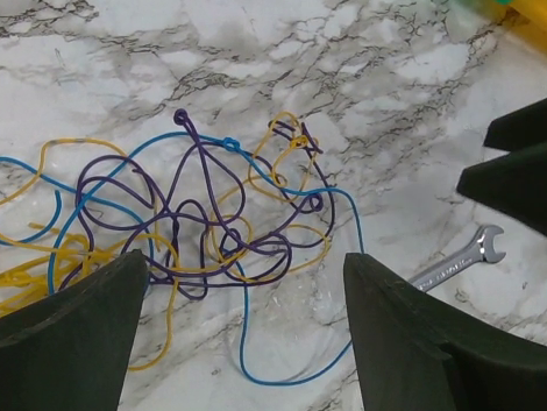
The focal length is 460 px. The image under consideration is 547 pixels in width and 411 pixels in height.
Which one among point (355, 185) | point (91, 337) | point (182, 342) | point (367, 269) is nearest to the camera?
point (91, 337)

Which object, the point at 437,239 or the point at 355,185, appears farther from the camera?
the point at 437,239

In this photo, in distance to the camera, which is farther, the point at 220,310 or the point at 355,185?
the point at 355,185

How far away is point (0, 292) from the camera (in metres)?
0.21

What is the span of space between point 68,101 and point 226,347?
0.15 metres

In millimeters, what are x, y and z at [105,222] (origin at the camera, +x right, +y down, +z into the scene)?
(-85, 9, 229)

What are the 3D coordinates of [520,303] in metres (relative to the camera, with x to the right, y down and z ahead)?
(0.193, 0.076, 0.356)

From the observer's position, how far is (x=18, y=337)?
3.08 inches

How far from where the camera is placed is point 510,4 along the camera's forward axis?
1.095 feet

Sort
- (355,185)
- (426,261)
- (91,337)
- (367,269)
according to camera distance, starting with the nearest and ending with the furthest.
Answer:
(91,337)
(367,269)
(355,185)
(426,261)

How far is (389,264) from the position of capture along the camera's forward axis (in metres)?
0.30

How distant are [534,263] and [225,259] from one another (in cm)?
26.8

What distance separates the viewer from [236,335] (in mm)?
255

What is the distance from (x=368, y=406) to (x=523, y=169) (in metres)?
0.13

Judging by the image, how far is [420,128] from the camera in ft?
1.06

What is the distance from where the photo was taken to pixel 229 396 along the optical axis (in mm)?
250

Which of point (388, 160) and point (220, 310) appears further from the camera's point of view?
point (388, 160)

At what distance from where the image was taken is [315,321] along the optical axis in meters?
0.28

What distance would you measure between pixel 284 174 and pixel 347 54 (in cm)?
9.5

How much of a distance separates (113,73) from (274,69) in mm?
94

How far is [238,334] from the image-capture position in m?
0.26

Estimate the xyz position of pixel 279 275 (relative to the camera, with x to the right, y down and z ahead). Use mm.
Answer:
(4, 41, 268)

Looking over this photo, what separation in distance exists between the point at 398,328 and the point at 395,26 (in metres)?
0.28
